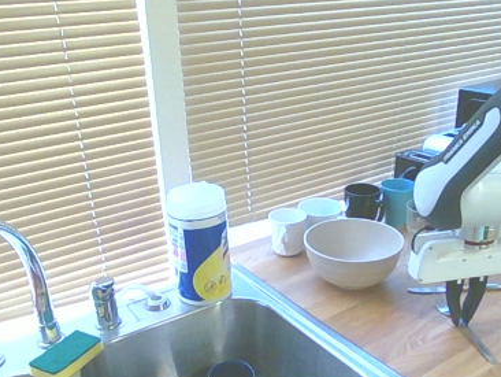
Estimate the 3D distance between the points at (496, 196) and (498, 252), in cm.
20.6
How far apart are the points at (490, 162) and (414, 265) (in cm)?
27.7
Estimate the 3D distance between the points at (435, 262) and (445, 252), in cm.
2.1
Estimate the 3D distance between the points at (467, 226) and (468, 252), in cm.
15.0
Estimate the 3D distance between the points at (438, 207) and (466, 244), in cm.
18.0
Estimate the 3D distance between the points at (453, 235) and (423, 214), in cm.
14.4
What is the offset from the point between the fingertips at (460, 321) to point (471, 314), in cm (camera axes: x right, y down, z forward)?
1.1, -1.4, -1.6
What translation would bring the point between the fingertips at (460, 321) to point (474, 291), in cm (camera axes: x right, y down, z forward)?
0.9, -5.5, -3.2
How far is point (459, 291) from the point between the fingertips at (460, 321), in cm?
7.1
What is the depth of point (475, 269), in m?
0.862
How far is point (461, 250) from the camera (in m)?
0.848
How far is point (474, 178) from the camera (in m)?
0.643
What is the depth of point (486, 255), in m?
0.856
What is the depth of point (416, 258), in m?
0.846
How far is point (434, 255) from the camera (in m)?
0.841
